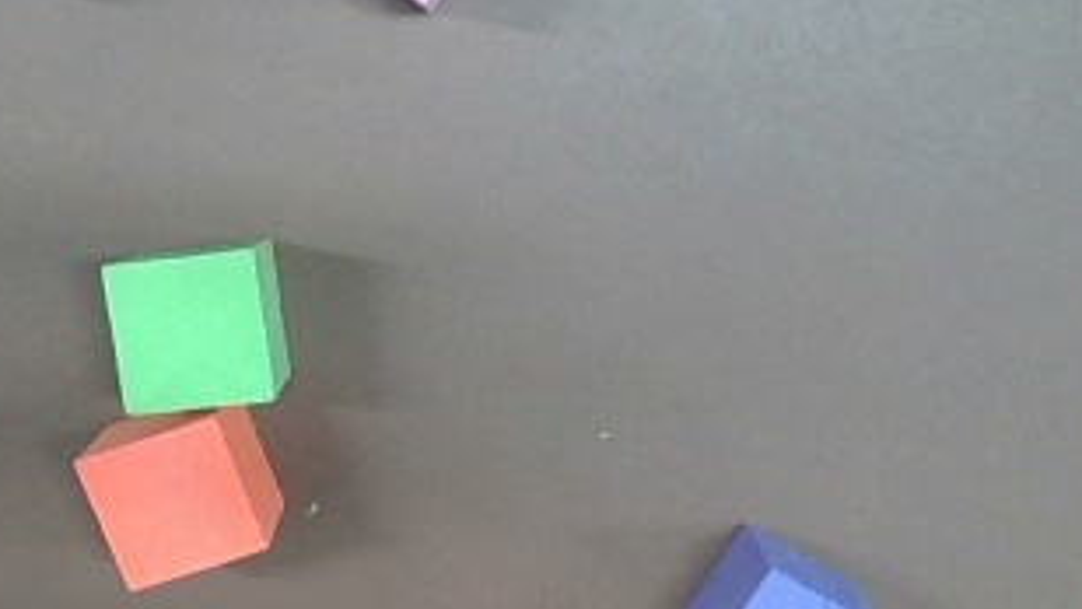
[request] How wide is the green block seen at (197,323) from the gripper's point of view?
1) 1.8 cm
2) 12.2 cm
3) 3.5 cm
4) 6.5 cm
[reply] 4
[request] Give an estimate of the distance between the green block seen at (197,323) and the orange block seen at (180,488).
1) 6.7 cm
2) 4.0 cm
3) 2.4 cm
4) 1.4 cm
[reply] 1
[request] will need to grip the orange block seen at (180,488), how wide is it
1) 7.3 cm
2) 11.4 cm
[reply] 1
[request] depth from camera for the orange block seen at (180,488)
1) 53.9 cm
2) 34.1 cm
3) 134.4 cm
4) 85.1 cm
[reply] 1
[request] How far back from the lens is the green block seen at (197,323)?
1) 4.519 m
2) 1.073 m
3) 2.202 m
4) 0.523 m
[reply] 4
